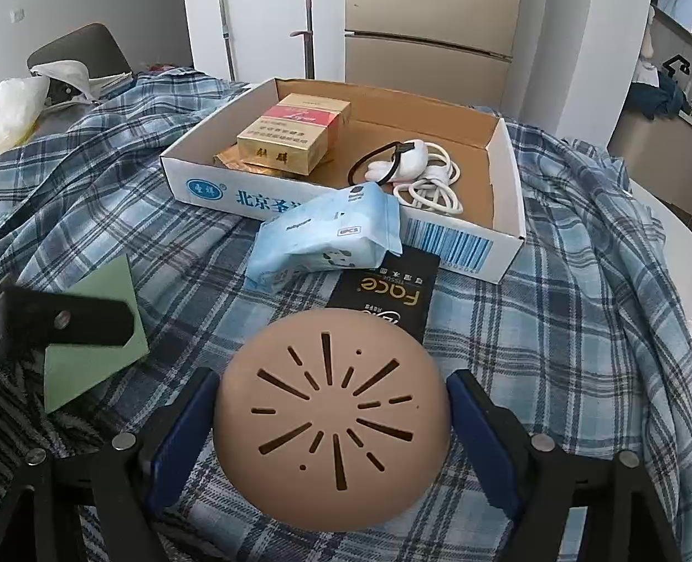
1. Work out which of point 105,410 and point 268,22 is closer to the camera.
Point 105,410
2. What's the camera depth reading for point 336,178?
About 0.258m
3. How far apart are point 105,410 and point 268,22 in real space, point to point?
About 1.715m
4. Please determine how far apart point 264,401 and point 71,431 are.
About 0.101m
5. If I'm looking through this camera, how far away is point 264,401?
About 0.103m
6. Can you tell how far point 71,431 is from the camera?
About 0.105m
